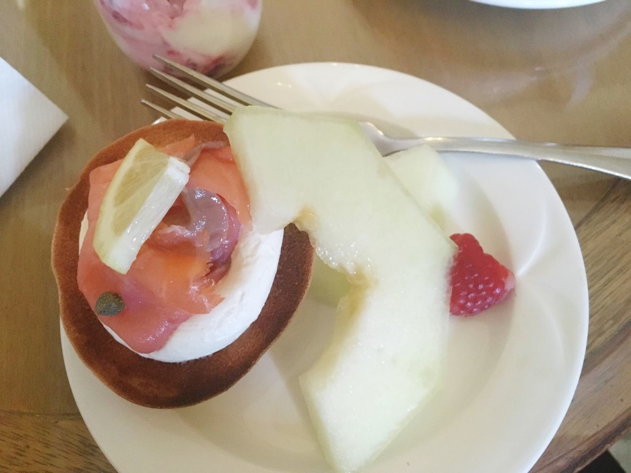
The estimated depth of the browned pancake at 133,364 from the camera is 21.8 cm.
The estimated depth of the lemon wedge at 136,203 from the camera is 18.2 cm.
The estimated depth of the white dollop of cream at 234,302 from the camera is 20.4 cm.
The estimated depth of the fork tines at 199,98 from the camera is 25.4 cm.
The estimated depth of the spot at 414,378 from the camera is 21.0 cm.
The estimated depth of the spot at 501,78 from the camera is 28.3 cm.
